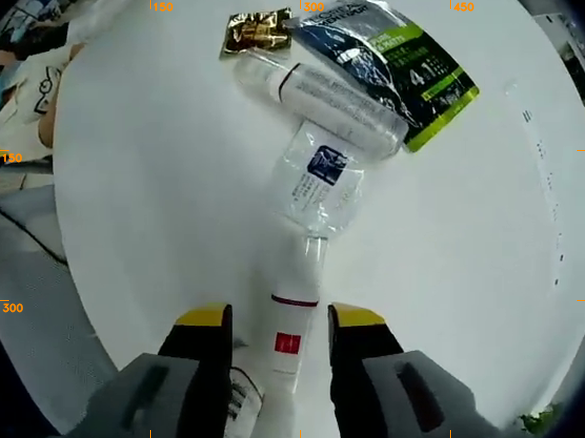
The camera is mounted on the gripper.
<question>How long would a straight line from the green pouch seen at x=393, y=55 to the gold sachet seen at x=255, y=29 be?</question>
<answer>0.124 meters</answer>
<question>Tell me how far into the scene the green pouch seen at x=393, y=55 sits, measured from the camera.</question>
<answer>0.136 meters</answer>
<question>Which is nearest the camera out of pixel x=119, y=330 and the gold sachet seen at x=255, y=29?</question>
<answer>The gold sachet seen at x=255, y=29</answer>
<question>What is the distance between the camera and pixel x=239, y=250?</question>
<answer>0.155 meters</answer>
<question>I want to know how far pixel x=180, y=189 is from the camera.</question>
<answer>0.158 meters</answer>
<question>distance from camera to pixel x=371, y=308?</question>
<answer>0.148 meters</answer>
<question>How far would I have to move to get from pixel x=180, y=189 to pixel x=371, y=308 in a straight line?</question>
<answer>0.171 meters</answer>
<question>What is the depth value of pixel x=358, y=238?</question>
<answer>0.147 meters</answer>
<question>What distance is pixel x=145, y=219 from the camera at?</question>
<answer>0.162 meters</answer>
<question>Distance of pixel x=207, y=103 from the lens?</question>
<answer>0.154 meters</answer>
